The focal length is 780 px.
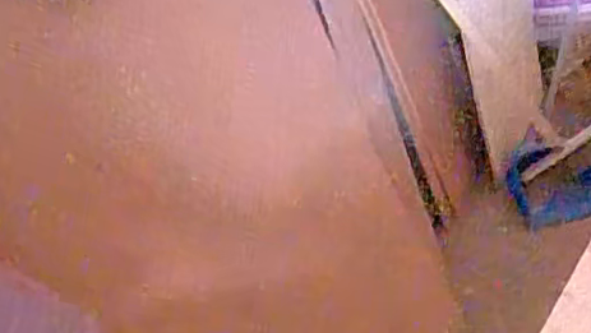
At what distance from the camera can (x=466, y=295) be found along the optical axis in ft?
5.961

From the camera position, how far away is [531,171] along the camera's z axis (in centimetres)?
184.9

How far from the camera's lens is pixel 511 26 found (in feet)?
7.092

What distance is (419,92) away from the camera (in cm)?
164.3

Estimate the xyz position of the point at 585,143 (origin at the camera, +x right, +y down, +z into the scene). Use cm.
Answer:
(69.5, -5.5, 177.7)

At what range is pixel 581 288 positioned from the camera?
84.8 cm

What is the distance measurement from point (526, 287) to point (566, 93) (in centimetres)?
53.8

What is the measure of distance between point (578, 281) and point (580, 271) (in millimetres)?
20

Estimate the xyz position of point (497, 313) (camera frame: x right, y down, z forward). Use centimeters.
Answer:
(48.2, 34.5, 178.2)

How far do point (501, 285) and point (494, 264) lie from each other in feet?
0.168

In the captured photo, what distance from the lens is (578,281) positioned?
860mm

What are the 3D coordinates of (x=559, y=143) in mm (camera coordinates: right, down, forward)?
(629, -55, 1769)

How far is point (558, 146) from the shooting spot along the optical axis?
1.764 metres

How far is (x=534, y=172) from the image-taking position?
1.851 meters

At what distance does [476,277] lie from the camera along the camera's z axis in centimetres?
183.2
